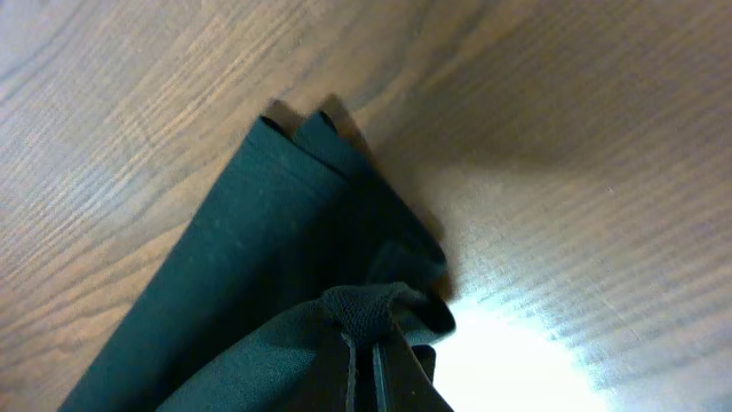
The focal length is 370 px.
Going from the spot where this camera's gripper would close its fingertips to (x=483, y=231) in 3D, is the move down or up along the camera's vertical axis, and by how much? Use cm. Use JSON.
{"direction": "up", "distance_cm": 2.1}

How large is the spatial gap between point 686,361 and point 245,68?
0.265m

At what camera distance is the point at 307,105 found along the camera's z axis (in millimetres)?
211

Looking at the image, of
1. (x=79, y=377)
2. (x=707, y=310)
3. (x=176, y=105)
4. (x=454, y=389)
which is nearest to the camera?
(x=707, y=310)

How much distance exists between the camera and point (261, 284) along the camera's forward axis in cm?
22.8

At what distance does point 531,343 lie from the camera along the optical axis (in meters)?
0.177

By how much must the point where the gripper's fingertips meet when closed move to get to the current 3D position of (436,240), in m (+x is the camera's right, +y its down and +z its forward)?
(0.038, -0.016, 0.095)

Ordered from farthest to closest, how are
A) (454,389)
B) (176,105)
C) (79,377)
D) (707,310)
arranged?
1. (79,377)
2. (176,105)
3. (454,389)
4. (707,310)

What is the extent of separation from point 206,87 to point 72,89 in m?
0.130

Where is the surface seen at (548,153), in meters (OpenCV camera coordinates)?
(0.085, -0.023, 0.169)

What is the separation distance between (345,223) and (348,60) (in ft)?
0.292

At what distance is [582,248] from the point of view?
0.547 ft

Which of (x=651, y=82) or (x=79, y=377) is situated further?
(x=79, y=377)

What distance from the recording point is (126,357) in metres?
0.274

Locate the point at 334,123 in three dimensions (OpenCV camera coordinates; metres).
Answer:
(-0.016, -0.045, 0.206)

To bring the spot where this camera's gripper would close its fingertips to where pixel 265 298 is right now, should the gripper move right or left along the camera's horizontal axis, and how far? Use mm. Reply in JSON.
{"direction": "left", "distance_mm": 59}

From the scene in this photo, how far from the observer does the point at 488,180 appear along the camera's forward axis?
7.05 inches

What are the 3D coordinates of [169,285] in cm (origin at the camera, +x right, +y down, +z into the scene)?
(-13.3, 5.6, 25.5)

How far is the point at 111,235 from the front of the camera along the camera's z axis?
10.75 inches

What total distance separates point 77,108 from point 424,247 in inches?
11.06

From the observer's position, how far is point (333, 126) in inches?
8.08

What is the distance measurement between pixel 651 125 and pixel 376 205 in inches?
4.99

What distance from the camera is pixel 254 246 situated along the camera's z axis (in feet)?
0.746

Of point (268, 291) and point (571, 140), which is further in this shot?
point (268, 291)

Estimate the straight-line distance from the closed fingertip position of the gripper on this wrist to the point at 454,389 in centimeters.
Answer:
12.3

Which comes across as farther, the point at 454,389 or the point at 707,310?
the point at 454,389

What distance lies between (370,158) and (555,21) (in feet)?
0.349
